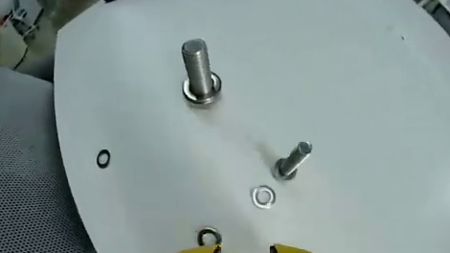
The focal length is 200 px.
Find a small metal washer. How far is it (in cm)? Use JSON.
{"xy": [262, 190], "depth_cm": 16.8}
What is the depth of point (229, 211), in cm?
16.2
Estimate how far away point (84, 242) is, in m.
0.149
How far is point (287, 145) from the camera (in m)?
0.181
